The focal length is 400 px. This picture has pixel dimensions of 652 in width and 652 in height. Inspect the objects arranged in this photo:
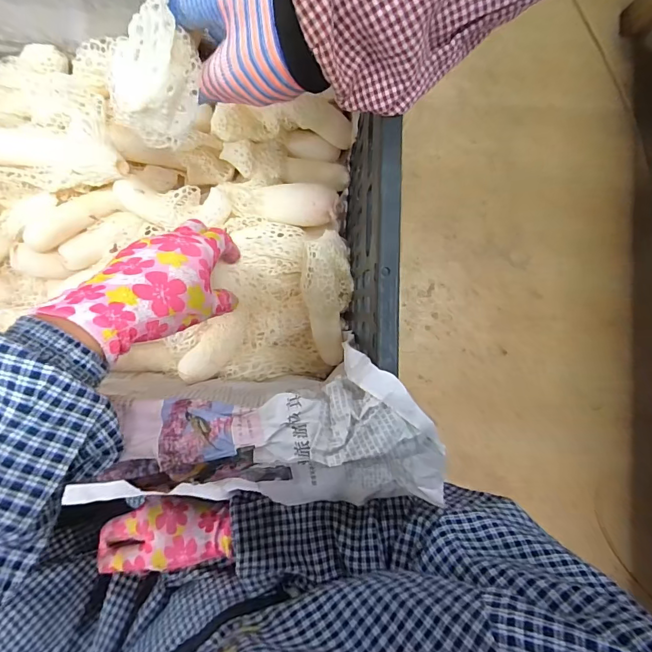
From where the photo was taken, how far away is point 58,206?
1.266ft

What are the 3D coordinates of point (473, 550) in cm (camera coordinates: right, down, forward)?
(10.3, 15.5, 29.3)

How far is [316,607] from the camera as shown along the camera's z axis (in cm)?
28.4

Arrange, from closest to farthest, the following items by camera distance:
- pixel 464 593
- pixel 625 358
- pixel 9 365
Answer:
pixel 9 365, pixel 464 593, pixel 625 358

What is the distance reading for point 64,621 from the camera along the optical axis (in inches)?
18.75

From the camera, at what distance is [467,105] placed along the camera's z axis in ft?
3.095

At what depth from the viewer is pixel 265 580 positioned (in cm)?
37.8

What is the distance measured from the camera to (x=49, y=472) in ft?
0.637

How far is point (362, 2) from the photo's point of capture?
0.192 metres

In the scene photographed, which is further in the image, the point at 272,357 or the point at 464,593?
the point at 272,357

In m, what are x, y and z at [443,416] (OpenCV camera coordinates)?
(0.269, 0.202, 0.936)

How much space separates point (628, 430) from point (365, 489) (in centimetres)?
73.8

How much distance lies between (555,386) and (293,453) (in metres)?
0.844

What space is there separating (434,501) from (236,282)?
258 millimetres

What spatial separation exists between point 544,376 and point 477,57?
76.3 cm

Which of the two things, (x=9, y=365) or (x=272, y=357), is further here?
(x=272, y=357)

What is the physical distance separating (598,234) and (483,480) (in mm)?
632

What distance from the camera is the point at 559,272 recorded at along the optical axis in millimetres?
989

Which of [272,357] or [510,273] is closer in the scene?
[272,357]

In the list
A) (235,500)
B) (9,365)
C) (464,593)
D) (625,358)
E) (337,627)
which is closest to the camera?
(9,365)

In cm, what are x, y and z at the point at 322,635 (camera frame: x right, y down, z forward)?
(-0.2, 19.1, 26.5)

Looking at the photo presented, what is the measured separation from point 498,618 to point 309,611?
0.411 feet

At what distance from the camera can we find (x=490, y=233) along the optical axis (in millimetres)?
918
